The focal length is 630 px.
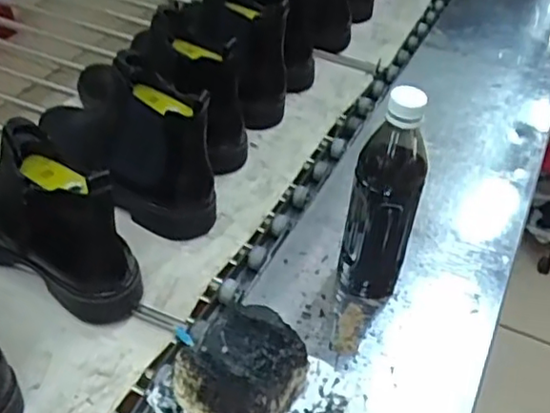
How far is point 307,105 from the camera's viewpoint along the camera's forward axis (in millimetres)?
908

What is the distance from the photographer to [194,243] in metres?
0.693

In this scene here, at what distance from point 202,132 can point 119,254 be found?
0.148 metres

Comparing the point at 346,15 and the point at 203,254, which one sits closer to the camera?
the point at 203,254

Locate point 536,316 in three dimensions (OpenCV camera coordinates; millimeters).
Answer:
(635, 266, 1512)

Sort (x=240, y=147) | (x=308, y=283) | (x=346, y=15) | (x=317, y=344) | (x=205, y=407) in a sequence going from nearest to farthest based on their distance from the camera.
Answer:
1. (x=205, y=407)
2. (x=317, y=344)
3. (x=308, y=283)
4. (x=240, y=147)
5. (x=346, y=15)

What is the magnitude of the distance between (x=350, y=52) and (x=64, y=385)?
27.56 inches

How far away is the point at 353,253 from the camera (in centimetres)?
59.5

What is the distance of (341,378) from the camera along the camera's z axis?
0.542 meters

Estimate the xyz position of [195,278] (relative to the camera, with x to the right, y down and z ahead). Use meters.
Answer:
(-0.081, 0.074, 0.657)

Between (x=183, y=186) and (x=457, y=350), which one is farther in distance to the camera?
(x=183, y=186)

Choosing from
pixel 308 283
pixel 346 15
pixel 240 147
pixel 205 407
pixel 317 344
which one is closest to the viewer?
pixel 205 407

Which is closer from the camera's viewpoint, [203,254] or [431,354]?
[431,354]

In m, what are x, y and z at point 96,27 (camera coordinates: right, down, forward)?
(-0.294, -0.296, 1.064)

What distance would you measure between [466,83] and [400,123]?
1.724ft

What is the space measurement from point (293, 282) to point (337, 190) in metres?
0.133

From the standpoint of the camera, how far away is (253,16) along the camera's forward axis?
79.5 centimetres

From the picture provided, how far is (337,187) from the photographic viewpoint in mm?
708

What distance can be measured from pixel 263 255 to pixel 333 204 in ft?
0.307

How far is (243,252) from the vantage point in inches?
27.09

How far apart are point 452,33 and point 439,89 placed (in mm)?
196

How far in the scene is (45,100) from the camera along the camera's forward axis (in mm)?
893

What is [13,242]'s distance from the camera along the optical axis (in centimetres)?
61.3
